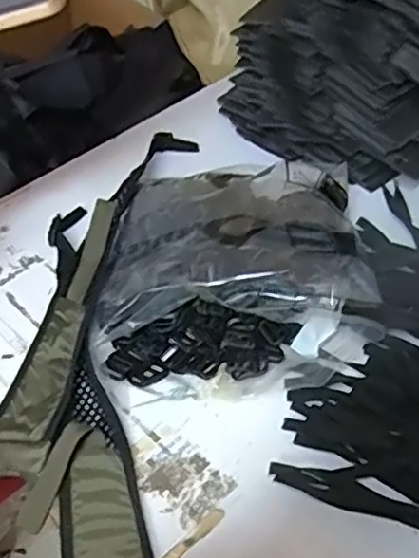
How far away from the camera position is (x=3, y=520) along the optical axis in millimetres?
1211

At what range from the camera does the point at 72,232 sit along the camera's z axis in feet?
2.33

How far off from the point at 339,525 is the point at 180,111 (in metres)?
0.57

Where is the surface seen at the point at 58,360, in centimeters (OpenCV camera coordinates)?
(-14.0, 7.6, 57.0)

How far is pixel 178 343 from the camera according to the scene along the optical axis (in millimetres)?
592

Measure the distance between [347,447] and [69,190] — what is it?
1.436 feet

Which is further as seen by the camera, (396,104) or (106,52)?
(106,52)

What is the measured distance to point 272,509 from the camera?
0.48 metres

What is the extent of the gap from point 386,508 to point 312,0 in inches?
19.50

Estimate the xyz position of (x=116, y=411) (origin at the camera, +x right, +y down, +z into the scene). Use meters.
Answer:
(-0.084, 0.120, 0.548)

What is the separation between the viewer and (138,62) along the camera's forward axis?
103.2 cm

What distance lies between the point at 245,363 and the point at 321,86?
33.0 cm

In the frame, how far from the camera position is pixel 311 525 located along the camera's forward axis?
475 millimetres

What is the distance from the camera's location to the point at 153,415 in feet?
1.79

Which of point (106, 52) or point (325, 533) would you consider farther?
point (106, 52)

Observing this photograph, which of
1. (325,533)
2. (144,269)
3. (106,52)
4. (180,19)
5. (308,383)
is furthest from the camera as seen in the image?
(180,19)

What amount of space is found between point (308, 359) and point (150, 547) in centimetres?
20.7

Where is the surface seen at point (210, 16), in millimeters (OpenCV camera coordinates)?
(3, -499, 1211)

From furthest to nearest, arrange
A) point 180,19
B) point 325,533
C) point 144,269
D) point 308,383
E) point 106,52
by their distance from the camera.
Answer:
point 180,19 → point 106,52 → point 144,269 → point 308,383 → point 325,533

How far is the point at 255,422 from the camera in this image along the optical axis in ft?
1.75

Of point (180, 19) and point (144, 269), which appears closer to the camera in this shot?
point (144, 269)

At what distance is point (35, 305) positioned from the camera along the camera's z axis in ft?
2.10

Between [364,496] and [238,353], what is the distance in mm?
170
